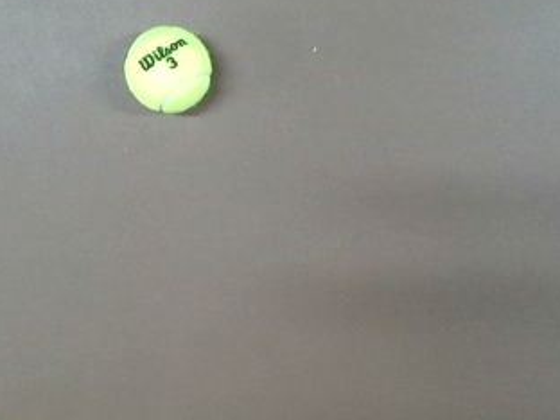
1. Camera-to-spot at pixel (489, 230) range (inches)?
Looks like 24.6 inches.
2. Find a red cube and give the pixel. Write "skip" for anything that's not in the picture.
skip
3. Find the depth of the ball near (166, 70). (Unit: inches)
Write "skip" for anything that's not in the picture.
About 20.9 inches.
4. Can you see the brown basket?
no
